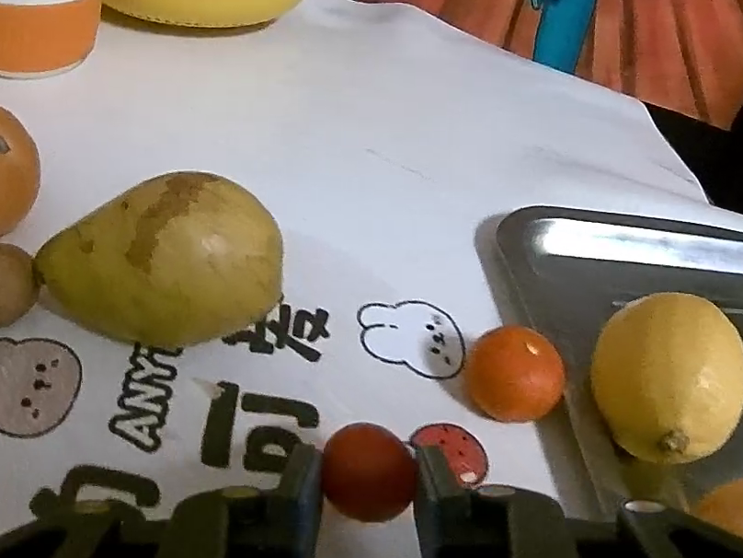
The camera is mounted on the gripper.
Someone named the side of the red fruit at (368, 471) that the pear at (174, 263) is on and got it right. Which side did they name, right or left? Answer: Left.
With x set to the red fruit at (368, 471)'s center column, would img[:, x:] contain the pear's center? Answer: No.
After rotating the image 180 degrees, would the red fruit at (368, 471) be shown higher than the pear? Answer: Yes.
